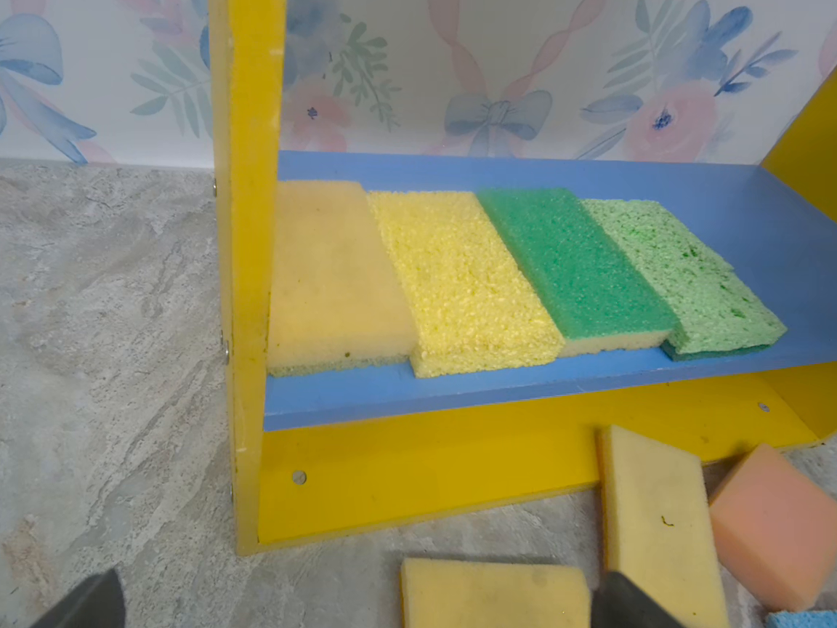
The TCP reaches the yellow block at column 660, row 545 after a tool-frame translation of 0.205 metres right, 0.182 metres down and 0.163 metres forward.
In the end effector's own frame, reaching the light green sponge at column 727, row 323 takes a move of 0.205 metres right, 0.032 metres down and 0.171 metres forward.
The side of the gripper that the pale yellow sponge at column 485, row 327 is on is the right.
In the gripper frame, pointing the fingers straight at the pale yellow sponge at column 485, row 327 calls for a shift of 0.065 metres right and 0.020 metres down.
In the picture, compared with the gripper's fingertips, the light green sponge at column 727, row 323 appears higher.
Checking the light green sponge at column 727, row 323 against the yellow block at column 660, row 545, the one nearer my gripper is the light green sponge.
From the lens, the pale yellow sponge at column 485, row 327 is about 0.234 metres away.
